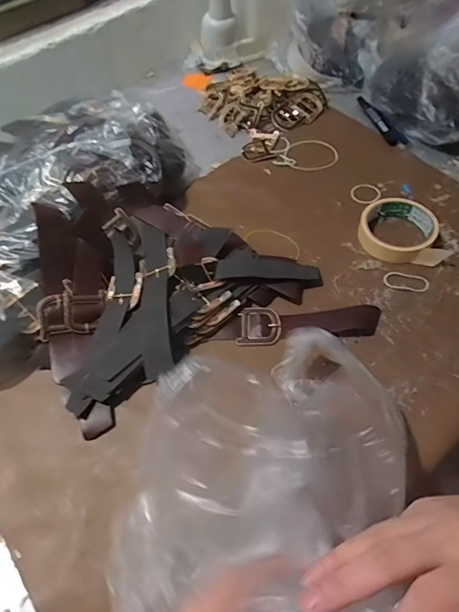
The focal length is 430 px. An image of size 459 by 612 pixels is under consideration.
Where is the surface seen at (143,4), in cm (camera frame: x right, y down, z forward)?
(-15.7, -54.7, 75.0)

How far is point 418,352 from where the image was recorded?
46.6 cm

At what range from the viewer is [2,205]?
52.2 centimetres

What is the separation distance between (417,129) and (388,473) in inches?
21.49

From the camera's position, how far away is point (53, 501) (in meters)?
0.399

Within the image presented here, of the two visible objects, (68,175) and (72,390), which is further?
(68,175)

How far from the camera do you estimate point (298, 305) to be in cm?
51.1

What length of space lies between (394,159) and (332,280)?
0.258 metres

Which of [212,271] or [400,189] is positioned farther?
[400,189]

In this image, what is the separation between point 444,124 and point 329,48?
0.287 metres

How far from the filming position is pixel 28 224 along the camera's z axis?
1.590 feet

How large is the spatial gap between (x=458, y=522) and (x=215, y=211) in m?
0.460

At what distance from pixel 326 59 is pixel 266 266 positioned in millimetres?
474

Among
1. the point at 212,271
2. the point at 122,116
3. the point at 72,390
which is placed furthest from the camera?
the point at 122,116

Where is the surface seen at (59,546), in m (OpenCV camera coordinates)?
(-0.151, 0.212, 0.380)

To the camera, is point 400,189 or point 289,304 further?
point 400,189

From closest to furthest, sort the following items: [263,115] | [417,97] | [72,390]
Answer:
[72,390], [417,97], [263,115]

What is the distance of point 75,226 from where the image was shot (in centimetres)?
49.1

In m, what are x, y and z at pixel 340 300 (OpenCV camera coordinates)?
(0.132, -0.007, 0.512)

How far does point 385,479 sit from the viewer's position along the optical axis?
0.314 m

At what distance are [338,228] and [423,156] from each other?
219 mm

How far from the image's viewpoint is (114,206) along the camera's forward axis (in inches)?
21.09

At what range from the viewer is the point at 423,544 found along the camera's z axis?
0.783 ft
